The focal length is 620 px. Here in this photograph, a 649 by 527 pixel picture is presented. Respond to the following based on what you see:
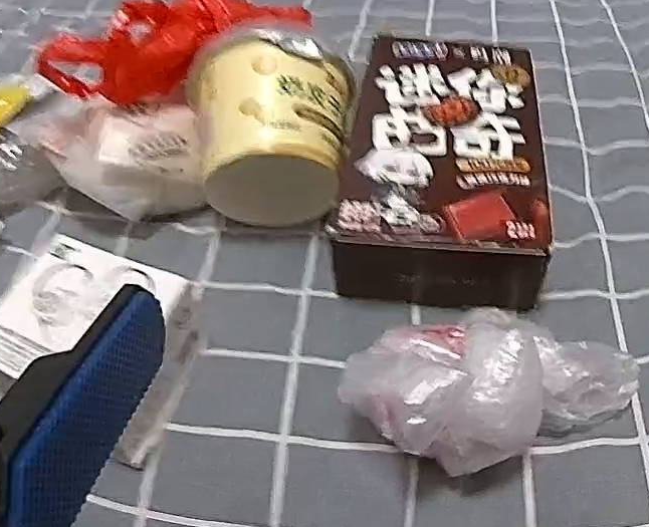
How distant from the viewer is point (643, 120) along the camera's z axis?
0.340 meters

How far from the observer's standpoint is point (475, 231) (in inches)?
9.43

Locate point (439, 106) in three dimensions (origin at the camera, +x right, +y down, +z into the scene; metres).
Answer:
(0.055, -0.075, 0.288)

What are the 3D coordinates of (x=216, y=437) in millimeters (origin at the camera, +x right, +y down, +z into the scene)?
(-42, 68, 231)

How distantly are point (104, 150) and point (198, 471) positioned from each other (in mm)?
157

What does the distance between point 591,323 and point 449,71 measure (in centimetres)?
14.8

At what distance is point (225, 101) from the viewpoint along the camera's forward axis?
271 millimetres

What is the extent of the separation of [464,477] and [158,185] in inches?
7.57

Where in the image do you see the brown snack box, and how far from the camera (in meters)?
(445,173), 0.261 meters

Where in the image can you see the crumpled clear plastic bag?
(485, 388)

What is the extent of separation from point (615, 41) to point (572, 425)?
306mm

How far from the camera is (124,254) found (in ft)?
0.991

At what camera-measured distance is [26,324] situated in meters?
0.222

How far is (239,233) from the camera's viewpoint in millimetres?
307

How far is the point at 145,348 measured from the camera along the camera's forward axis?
0.362 ft

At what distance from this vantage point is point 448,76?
11.90 inches

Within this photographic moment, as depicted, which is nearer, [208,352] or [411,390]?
[411,390]

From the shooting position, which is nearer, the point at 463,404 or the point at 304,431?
the point at 463,404
